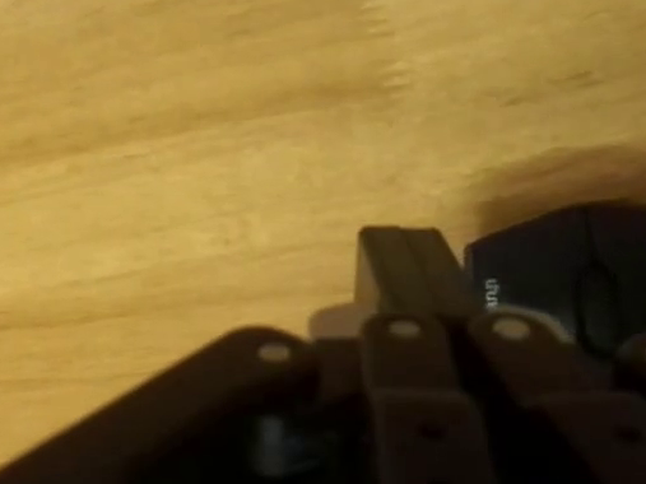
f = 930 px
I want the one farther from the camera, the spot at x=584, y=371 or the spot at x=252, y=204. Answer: The spot at x=252, y=204 is the farther one.
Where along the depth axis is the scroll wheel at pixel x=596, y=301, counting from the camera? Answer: About 0.207 m from the camera.
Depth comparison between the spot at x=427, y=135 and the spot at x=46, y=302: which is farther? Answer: The spot at x=46, y=302 sits farther back.
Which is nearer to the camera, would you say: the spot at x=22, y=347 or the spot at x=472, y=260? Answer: The spot at x=472, y=260 is nearer the lens.
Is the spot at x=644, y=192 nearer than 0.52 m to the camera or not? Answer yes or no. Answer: yes
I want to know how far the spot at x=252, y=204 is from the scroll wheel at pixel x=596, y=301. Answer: Close to 0.085 m.
